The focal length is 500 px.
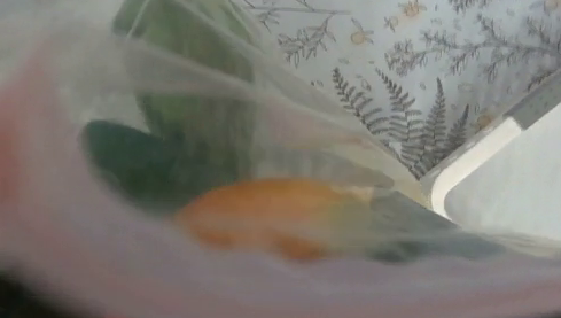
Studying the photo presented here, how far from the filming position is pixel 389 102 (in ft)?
1.171

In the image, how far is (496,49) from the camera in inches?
13.90

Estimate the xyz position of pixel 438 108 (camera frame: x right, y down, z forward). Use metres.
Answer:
(0.111, -0.036, 0.357)

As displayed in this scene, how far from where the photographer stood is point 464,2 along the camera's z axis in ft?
1.152

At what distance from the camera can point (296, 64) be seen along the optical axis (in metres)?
0.357

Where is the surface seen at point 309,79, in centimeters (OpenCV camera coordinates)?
(2.0, -5.7, 35.7)

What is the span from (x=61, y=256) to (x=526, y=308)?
0.085 meters

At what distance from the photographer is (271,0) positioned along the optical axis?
35.4 centimetres

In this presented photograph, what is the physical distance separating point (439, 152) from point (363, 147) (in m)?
0.055

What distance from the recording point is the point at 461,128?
1.172ft

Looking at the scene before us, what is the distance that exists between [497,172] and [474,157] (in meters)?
0.096

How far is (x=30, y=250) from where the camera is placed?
0.094m

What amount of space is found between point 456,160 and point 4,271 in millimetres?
241

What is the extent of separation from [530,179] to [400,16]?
14.5cm

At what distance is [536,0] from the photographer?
0.350 metres

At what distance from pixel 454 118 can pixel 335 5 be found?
11.7cm

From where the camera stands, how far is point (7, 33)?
0.349 metres

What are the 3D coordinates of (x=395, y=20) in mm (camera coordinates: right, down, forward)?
(81, -99, 353)
